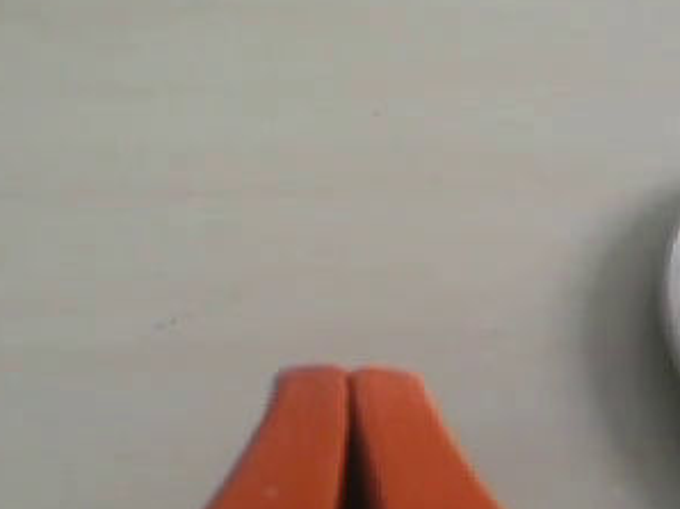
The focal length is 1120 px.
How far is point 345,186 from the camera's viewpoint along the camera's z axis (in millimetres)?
428

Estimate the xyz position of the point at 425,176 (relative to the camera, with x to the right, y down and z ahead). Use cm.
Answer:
(3.3, -3.0, 43.6)

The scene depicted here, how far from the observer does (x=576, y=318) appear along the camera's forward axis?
0.379m

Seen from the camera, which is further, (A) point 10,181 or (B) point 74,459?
(A) point 10,181

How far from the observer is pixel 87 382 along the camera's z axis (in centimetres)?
34.6

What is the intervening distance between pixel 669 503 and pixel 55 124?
0.887ft

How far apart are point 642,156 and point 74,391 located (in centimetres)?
24.6

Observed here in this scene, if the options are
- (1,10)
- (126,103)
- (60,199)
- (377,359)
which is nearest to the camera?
(377,359)

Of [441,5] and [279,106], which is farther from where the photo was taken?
[441,5]

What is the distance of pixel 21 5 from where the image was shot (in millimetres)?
524

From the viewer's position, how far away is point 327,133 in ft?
1.495

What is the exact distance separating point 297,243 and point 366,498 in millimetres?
305

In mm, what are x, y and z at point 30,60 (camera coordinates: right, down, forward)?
(-135, -85, 487)

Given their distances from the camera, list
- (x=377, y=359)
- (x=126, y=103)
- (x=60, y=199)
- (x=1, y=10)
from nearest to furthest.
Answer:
(x=377, y=359), (x=60, y=199), (x=126, y=103), (x=1, y=10)

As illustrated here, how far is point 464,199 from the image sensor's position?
42.6 cm

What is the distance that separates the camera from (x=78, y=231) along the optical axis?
399mm

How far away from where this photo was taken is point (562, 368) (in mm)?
361

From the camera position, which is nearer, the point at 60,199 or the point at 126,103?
the point at 60,199

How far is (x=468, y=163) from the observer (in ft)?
1.458

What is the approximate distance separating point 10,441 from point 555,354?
16.8 centimetres

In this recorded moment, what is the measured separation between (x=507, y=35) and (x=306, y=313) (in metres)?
0.219

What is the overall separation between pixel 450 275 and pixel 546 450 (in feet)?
0.258

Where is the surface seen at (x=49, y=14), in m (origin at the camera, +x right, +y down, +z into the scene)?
(-0.136, -0.112, 0.518)
